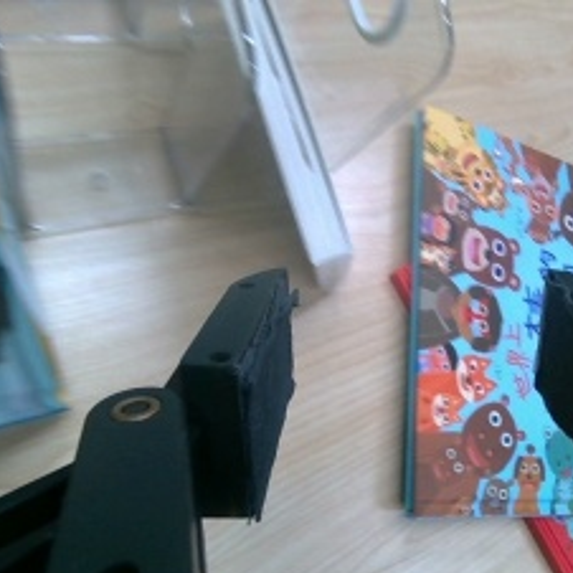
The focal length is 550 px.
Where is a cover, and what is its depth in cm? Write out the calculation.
Pixel: (521, 216)
Edge pixels: (529, 517), (540, 152)
Apparent size = √((540 - 529)² + (517 - 152)²) = 365 px
Physical size ≈ 26.6 cm
Depth = focal length × physical size / apparent size = 550 × 26.6 / 365 = 40.1 cm
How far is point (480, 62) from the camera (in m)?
0.45
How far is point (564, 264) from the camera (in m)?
0.41
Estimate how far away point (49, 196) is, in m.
0.27
